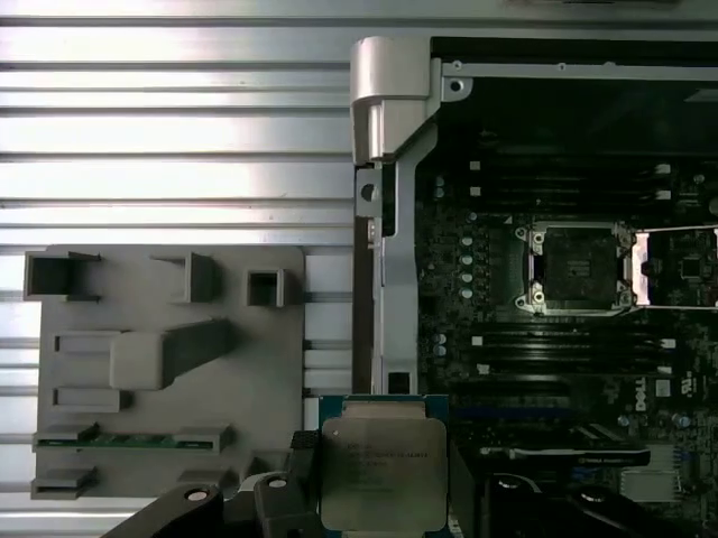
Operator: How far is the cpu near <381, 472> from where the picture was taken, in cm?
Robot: Roughly 14.9 cm.
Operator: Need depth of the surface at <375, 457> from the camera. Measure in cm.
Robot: Roughly 14.9 cm.
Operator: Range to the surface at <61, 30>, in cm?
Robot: Roughly 38.5 cm.
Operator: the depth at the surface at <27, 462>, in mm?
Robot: Roughly 369 mm.
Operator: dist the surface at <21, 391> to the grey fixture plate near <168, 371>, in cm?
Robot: Roughly 23.3 cm.
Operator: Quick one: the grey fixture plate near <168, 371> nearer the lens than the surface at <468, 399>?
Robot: Yes.
